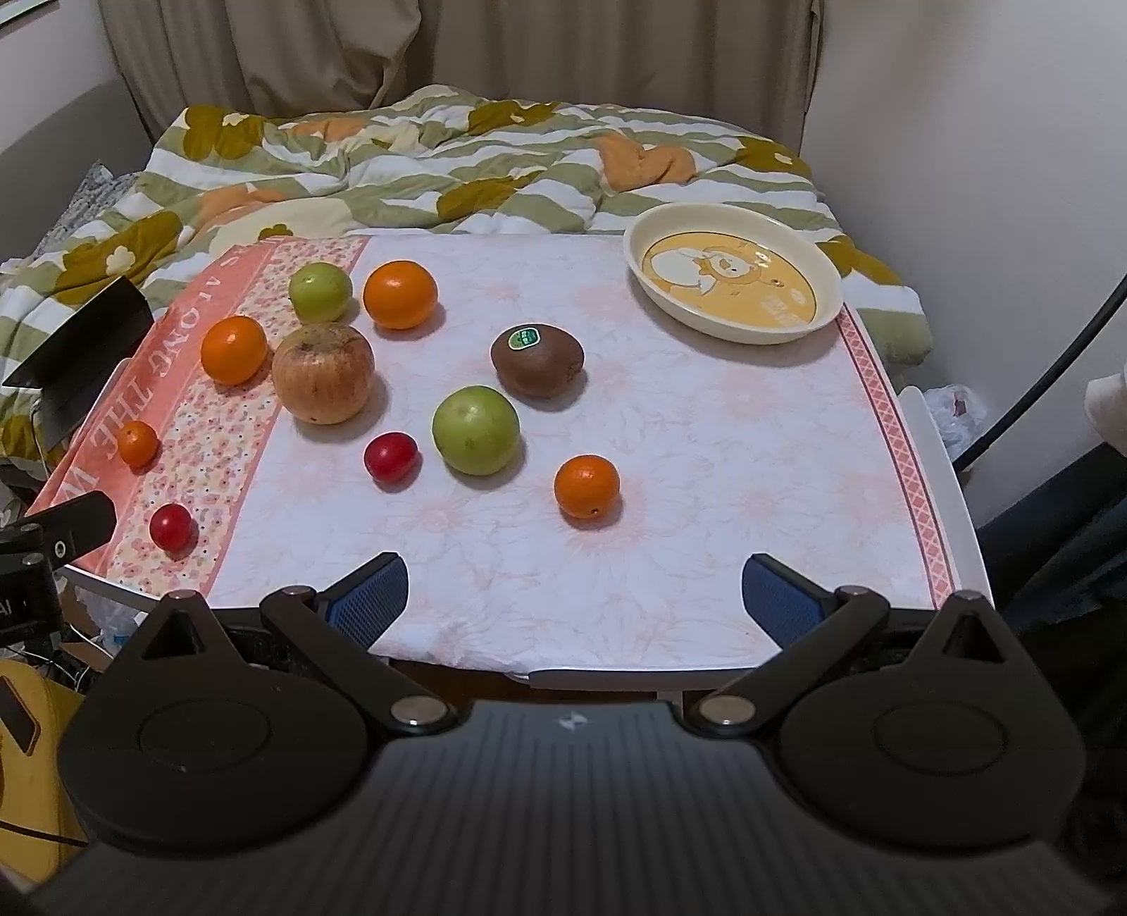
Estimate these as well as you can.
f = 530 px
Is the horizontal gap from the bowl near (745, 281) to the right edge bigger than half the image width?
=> no
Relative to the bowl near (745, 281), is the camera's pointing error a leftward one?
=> yes
